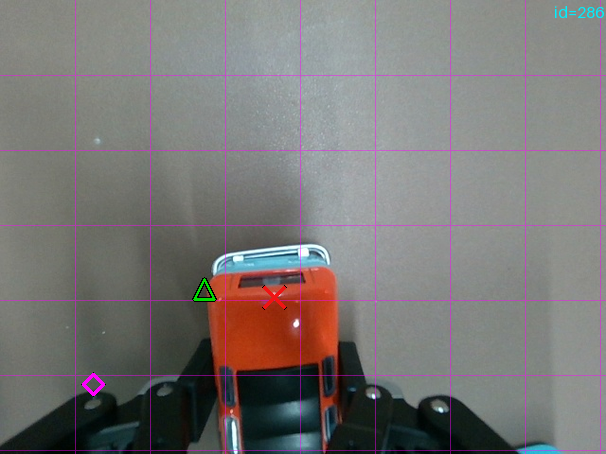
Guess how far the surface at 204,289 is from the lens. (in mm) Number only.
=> 171
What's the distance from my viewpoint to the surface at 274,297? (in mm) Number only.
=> 122
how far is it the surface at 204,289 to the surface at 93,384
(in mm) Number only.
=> 68
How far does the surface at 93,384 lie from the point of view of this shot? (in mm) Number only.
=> 169
